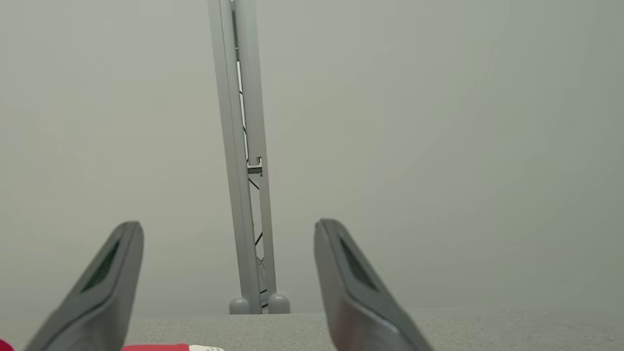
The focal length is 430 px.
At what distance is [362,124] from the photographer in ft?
2.281

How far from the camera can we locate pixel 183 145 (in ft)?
2.221

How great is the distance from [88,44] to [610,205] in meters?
0.849

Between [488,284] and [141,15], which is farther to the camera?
[488,284]

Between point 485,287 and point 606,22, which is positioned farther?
point 485,287

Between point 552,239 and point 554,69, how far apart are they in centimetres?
26.4

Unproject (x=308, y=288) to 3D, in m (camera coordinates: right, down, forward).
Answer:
(-0.008, 0.193, 0.757)

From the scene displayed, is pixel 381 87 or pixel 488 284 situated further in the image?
pixel 488 284

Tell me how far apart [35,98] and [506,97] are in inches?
29.21

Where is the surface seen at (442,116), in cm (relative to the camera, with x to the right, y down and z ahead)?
(19.3, -9.0, 70.0)

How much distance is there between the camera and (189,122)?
66.9 cm

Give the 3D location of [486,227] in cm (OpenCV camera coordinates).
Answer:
(26.8, 8.2, 74.8)

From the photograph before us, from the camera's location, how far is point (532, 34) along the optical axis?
0.678 metres

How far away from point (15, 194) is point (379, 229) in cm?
63.2

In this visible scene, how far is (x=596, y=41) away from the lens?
68.6 centimetres

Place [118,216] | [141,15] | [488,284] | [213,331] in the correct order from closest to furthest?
[213,331], [141,15], [118,216], [488,284]

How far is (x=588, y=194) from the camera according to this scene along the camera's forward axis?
742 millimetres

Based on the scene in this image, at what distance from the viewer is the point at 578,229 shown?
2.481 feet

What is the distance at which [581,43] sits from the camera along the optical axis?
0.685 metres

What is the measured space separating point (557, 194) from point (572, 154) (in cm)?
6.5

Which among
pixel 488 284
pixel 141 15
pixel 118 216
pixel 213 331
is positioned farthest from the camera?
pixel 488 284

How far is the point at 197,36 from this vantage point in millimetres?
638

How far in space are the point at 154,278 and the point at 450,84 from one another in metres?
0.578
